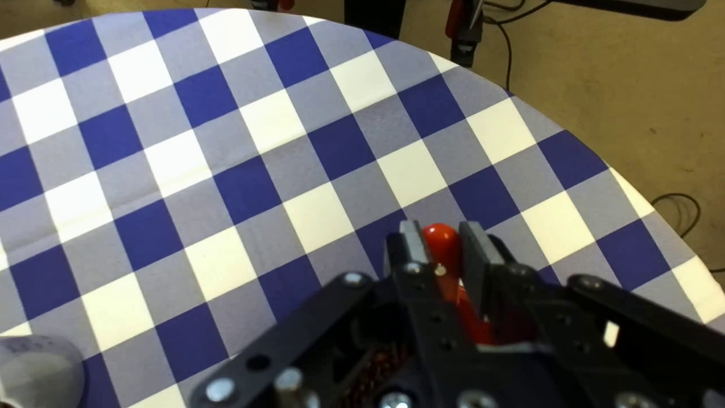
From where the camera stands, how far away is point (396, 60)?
0.350 m

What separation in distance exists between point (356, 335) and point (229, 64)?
0.298 meters

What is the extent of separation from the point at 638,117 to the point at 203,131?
120.1 centimetres

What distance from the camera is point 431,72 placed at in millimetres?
348

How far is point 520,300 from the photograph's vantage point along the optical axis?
0.364 feet

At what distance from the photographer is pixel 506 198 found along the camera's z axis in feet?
1.079

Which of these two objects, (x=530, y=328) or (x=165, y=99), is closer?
(x=530, y=328)

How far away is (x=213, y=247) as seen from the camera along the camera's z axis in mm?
319

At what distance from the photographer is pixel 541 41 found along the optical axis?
3.874ft

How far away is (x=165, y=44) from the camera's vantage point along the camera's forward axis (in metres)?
0.350

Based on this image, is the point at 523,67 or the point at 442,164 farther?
the point at 523,67

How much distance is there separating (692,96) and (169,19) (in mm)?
1339

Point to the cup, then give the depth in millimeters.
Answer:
[40, 369], 255 millimeters

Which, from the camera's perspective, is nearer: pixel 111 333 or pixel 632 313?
pixel 632 313

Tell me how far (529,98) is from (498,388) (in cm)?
120.1

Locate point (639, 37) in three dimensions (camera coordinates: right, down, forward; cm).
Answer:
(78.6, -47.2, 118.4)

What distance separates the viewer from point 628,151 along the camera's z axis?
43.98 inches

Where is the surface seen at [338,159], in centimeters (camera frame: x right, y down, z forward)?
(-1.9, -3.6, 33.3)
